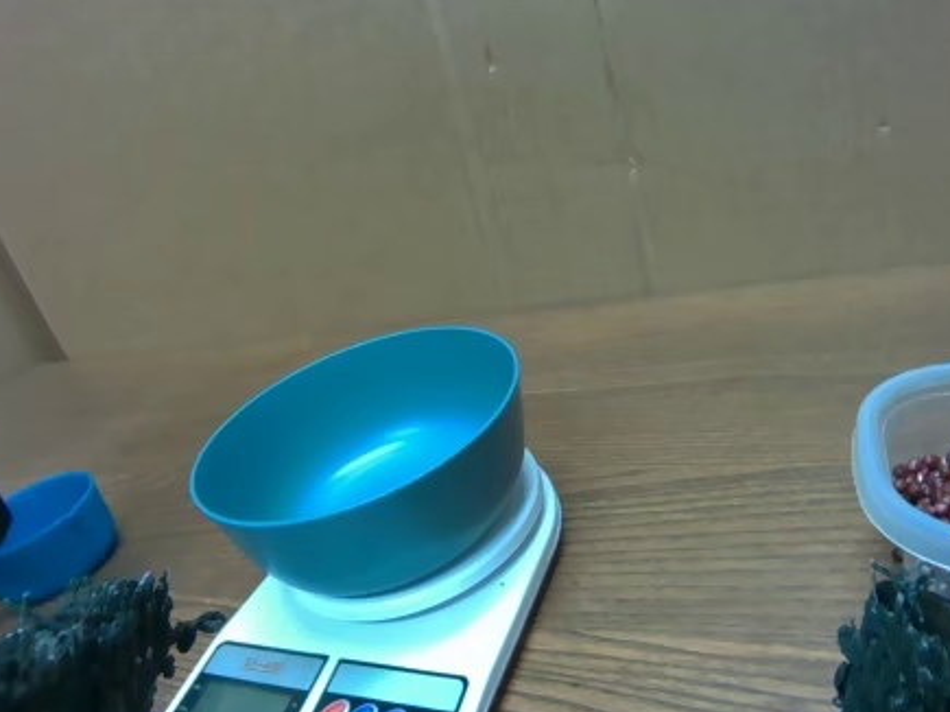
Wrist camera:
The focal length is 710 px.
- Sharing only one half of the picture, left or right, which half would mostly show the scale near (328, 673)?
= left
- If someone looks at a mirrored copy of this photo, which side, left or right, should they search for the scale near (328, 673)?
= right
